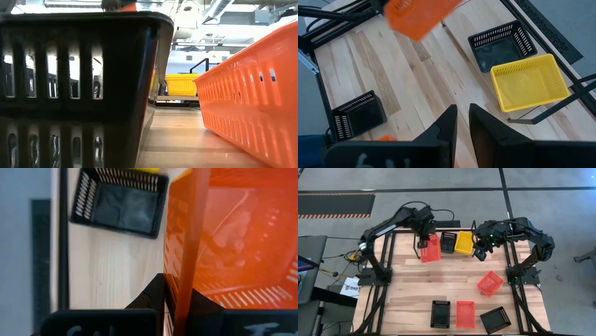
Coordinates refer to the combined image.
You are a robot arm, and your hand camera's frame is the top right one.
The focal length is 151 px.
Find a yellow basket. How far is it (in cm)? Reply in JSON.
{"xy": [529, 83], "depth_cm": 40.7}
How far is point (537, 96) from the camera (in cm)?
39.5
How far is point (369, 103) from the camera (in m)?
0.518
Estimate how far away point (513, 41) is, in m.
0.463
